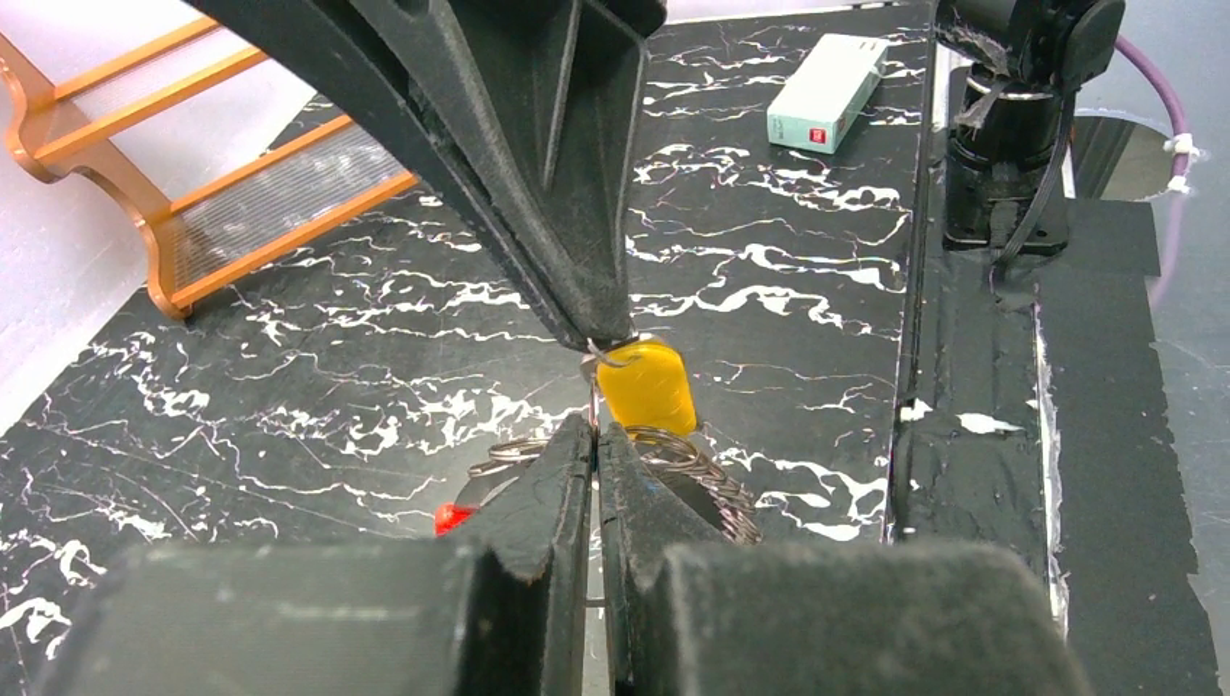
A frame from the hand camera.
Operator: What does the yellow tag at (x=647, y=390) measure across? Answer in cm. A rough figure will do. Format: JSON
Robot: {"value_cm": 2}
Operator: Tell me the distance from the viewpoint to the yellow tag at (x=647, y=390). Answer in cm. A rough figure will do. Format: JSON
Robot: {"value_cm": 16}
